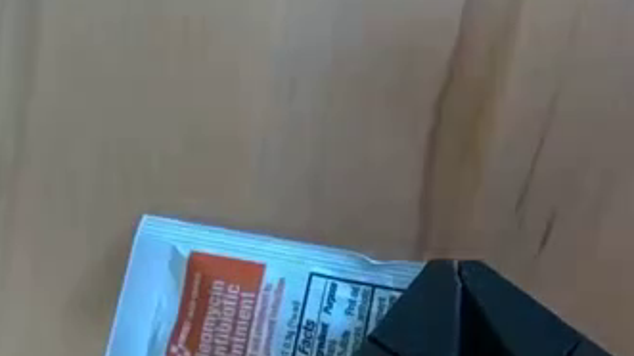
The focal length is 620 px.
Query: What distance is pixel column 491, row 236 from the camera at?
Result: 0.122m
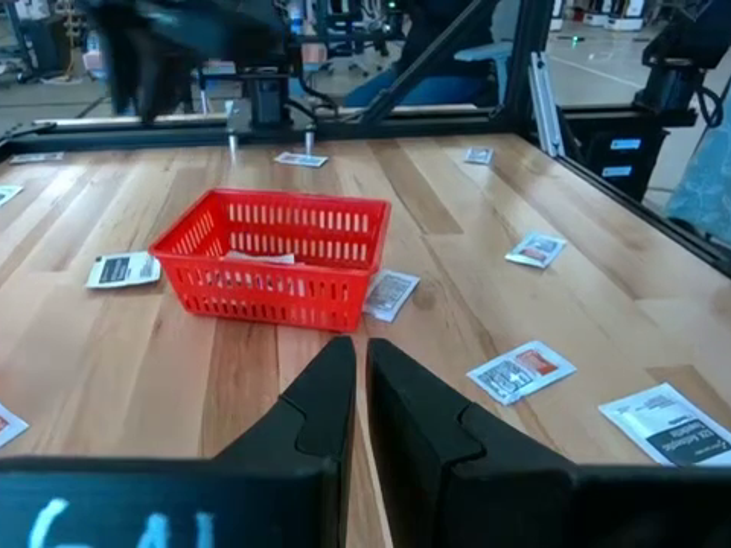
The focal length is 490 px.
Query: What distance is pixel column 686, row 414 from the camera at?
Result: 0.292m
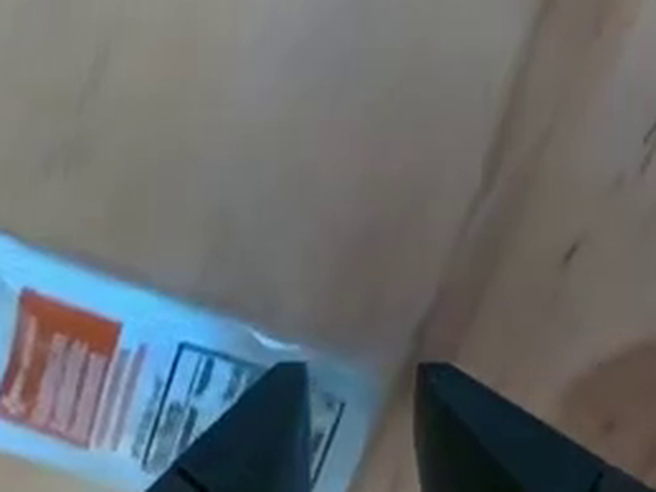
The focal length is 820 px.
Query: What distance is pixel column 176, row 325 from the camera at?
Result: 0.122m
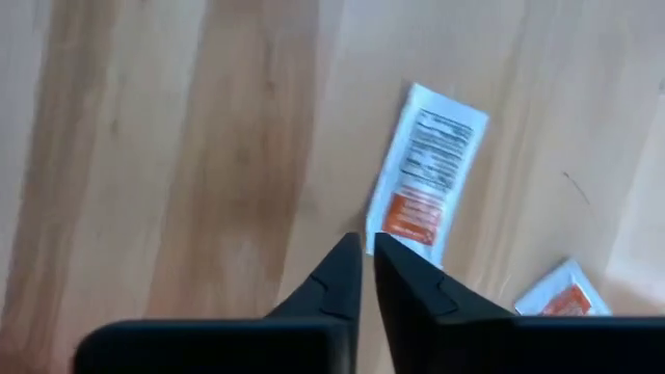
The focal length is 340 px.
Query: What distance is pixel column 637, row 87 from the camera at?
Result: 0.139m
